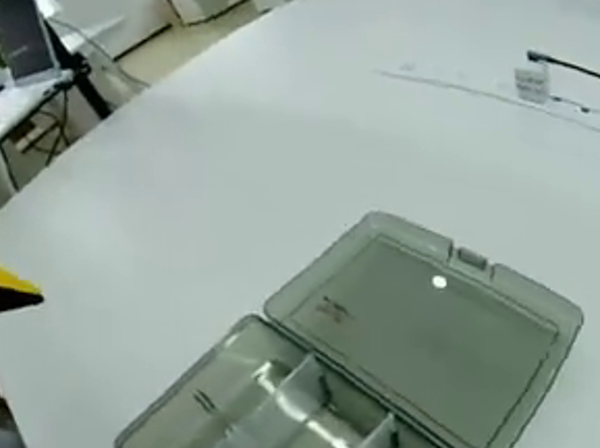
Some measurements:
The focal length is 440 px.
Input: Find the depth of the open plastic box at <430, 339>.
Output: The camera is 23.7 cm from the open plastic box at <430, 339>.
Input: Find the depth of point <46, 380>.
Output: The camera is 32.2 cm from point <46, 380>.
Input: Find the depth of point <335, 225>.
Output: The camera is 36.4 cm from point <335, 225>.
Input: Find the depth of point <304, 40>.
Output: The camera is 73.6 cm from point <304, 40>.
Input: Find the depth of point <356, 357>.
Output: The camera is 23.4 cm from point <356, 357>.
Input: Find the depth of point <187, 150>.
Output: The camera is 54.4 cm from point <187, 150>.
